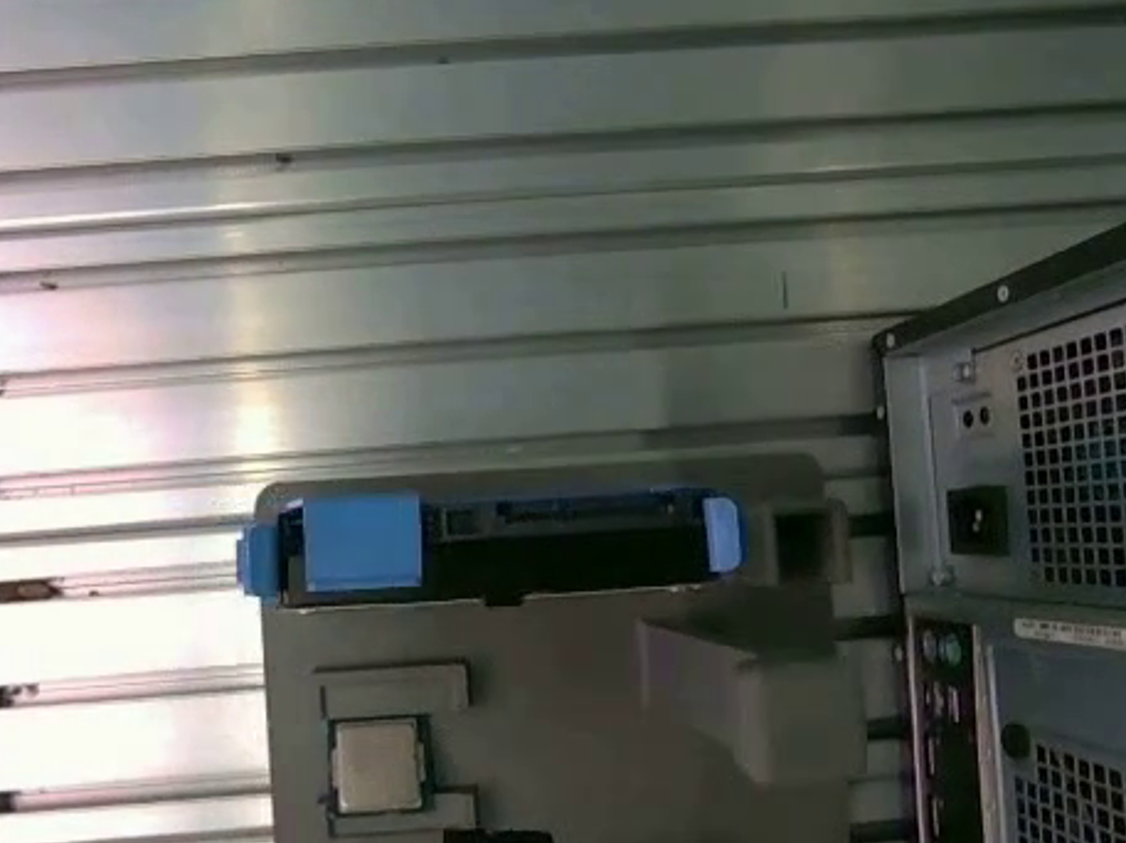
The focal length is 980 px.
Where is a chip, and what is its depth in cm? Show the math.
Position in the image: (365, 767)
Opposite edges: (376, 719), (381, 810)
Size in the image = √((381 − 376)² + (810 − 719)²) = 91 px
True size ≈ 3.2 cm
Depth = focal length × true size ÷ size in the image = 980 × 3.2 ÷ 91 = 34.5 cm
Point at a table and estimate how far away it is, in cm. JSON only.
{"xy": [385, 144], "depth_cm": 38.7}
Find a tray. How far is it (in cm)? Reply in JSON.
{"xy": [631, 762], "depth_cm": 36.8}
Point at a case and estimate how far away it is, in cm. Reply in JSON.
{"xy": [1075, 637], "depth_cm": 27.4}
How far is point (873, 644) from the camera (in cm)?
38.0
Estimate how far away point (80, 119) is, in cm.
38.4
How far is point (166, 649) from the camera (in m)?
0.38
